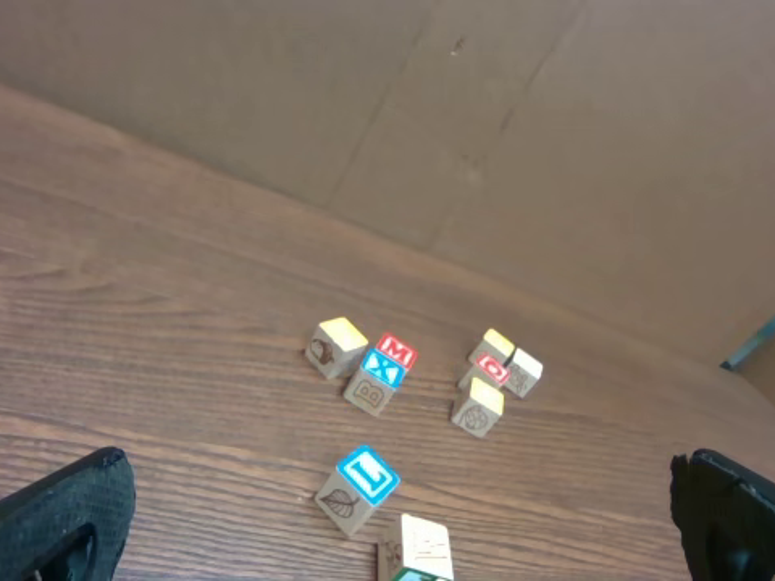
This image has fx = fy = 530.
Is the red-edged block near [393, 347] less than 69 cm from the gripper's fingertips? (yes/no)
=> Yes
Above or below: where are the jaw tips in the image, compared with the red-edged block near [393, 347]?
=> Below
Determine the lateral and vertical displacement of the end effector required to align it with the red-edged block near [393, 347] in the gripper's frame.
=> Left: 0.3 cm, down: 14.4 cm
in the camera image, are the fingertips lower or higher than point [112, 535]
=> Higher
